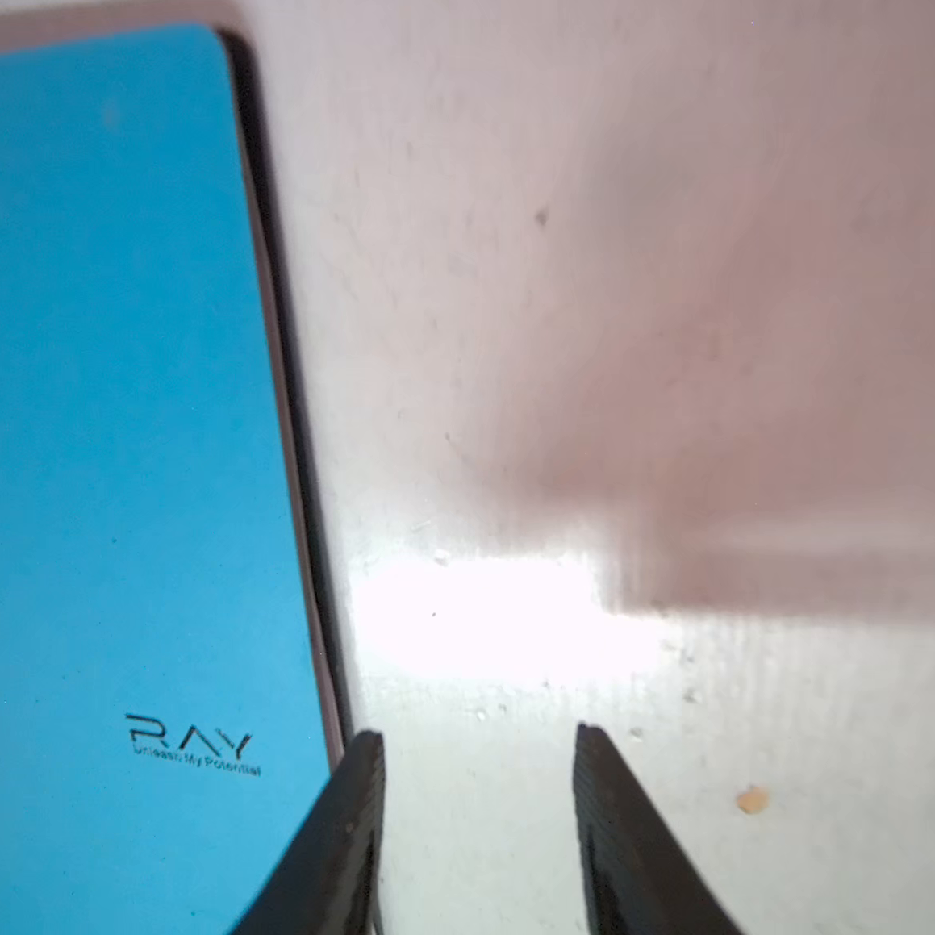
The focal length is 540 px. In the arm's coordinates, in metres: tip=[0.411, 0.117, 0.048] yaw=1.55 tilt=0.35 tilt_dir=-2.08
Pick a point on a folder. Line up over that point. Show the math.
Folder: pixel (3, 428)
Spot straight below the gripper: (510, 648)
Offset right in the image ≈ -0.129 m
Offset up in the image ≈ 0.039 m
Image right, in the arm's axes = (cos(yaw), sin(yaw)) = (cos(1.55), sin(1.55)) = (0.021, 1.000)
Image up, in the arm's axes = (-sin(yaw), cos(yaw)) = (-1.000, 0.021)
Move = offset right × image right + offset up × image up = -0.129 × (0.021, 1.000) + 0.039 × (-1.000, 0.021) = (-0.042, -0.128) m
Target = tip + move = (0.411, 0.117) + (-0.042, -0.128) = (0.369, -0.011) m
Distance to move = √((-0.042)² + (-0.128)²) = 0.135 m
Lined up before moving (within 0.02 m)? 0.135 ≥ 0.02, so no
